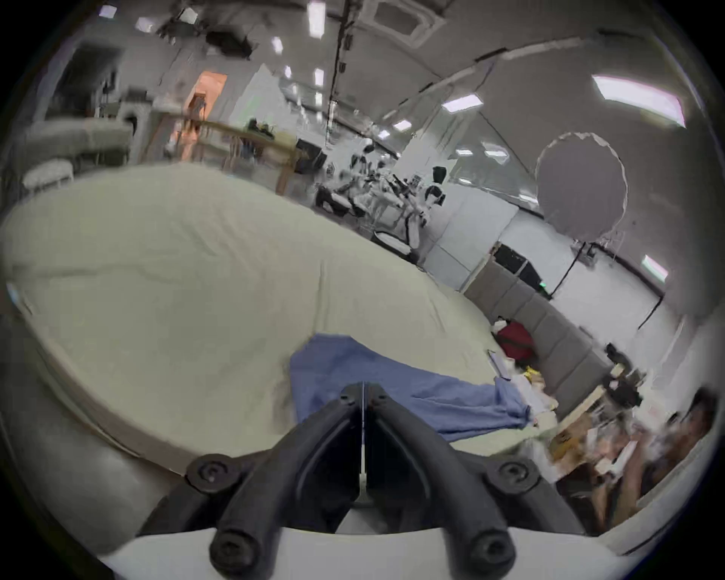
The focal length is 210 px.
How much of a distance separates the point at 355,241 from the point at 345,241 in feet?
0.415

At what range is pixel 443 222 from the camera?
353.8cm

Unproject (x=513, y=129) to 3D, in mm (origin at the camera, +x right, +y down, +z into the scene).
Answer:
(4537, -4857, 4145)

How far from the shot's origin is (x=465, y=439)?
304mm

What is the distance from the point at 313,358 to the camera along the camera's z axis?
0.921 ft

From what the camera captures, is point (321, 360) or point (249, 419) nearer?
point (249, 419)

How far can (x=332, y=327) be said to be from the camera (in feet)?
1.224

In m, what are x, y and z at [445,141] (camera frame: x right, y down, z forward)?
(2.417, -4.366, 4.969)

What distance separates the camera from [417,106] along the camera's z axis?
5.412m

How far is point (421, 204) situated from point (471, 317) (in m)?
1.925

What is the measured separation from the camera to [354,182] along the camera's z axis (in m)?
3.684

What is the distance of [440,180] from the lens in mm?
2530

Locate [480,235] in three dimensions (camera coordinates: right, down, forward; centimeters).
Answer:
(177.7, -82.7, 285.5)

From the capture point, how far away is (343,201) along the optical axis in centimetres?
369.5

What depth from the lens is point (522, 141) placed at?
172.12 inches

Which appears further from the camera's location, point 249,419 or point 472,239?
point 472,239

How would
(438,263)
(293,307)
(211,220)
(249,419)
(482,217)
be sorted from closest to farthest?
(249,419), (293,307), (211,220), (482,217), (438,263)

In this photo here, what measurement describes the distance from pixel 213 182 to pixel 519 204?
30.688ft

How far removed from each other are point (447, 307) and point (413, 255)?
197.6 cm

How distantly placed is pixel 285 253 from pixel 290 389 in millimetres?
370

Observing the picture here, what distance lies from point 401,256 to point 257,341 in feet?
8.694

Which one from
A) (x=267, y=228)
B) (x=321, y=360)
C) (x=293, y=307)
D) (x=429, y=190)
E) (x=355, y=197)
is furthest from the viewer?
(x=355, y=197)

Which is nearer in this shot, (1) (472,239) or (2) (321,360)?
(2) (321,360)
